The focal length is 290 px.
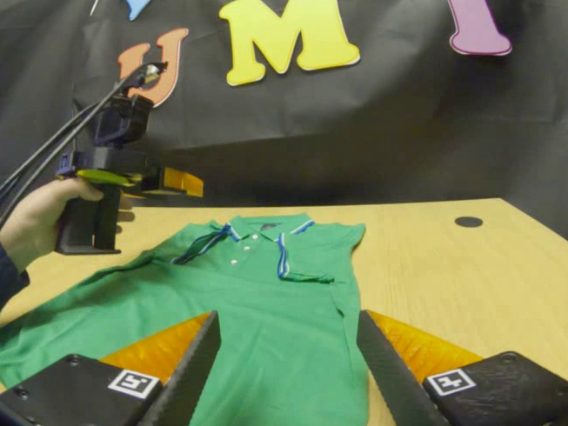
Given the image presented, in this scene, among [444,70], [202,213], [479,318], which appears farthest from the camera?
[202,213]

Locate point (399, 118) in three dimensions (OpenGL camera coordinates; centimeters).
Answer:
(24.6, 22.4, -52.6)

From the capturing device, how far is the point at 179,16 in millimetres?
642

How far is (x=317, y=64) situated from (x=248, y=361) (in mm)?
628

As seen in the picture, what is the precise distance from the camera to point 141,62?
72.4cm

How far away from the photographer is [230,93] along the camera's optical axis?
0.647m

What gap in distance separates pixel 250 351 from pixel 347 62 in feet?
2.017

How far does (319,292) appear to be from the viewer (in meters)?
0.312

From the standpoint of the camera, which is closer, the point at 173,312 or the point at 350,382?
the point at 350,382

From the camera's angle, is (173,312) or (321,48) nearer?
(173,312)

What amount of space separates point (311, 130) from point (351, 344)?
1.672 ft

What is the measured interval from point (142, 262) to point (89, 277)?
10.2cm

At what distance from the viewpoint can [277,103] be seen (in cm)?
60.8

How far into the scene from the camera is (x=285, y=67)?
57.2 centimetres

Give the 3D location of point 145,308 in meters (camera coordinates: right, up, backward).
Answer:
(-0.172, -0.138, -0.301)

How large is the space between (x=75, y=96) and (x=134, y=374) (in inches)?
47.56

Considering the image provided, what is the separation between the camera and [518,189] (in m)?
0.470

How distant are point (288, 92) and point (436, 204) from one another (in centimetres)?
43.5

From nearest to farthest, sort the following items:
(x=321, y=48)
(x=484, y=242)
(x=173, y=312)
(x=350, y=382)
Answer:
(x=350, y=382) < (x=173, y=312) < (x=484, y=242) < (x=321, y=48)

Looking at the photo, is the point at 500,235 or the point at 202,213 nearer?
the point at 500,235

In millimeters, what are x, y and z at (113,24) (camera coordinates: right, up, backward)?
(-700, 836, -706)

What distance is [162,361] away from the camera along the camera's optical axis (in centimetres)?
9.2

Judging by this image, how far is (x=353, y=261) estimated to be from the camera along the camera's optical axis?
0.373 metres
